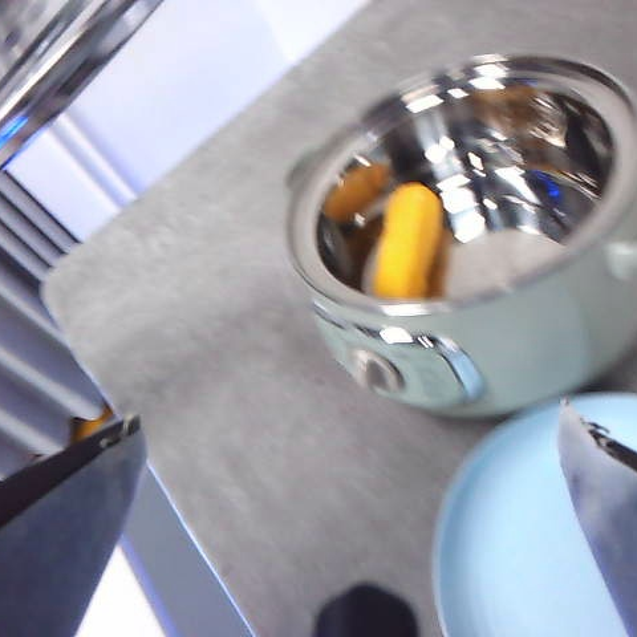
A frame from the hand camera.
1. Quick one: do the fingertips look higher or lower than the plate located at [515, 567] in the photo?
higher
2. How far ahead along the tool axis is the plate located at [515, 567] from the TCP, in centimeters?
15.9 cm
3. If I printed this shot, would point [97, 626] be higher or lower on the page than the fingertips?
lower
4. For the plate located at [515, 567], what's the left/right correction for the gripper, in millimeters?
93 mm right
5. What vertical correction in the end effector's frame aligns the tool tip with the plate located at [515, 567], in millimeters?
192 mm down
